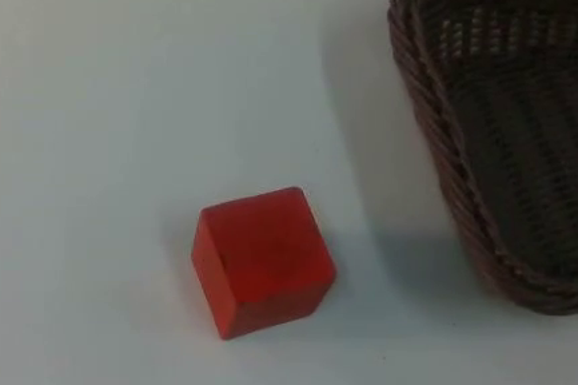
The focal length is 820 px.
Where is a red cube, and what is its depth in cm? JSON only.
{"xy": [264, 266], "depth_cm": 35.8}
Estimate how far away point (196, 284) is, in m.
0.40
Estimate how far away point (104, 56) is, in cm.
44.9
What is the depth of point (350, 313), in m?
0.41
